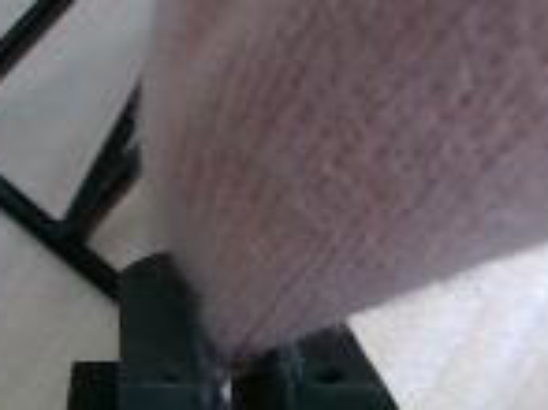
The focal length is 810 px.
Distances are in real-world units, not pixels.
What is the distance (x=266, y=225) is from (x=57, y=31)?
9.1 centimetres

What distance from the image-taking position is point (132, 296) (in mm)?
94

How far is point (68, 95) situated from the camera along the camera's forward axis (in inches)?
5.86

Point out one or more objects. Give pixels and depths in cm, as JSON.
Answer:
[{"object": "pink cloth", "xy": [546, 46], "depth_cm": 5.6}]

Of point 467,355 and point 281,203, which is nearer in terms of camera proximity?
point 281,203

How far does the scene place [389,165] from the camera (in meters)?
0.067

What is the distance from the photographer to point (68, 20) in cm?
15.2

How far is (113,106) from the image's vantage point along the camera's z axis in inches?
5.93

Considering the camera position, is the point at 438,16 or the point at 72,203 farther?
the point at 72,203

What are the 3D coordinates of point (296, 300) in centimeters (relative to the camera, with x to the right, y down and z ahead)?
(0.2, 0.9, 8.0)

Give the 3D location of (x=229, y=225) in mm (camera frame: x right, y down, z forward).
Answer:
(-5, 2, 82)

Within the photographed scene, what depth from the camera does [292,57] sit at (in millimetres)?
67

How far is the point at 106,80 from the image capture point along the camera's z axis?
0.152m

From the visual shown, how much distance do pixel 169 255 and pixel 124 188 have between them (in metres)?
0.054

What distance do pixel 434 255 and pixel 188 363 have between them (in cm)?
2.7

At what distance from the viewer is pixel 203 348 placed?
0.086 meters
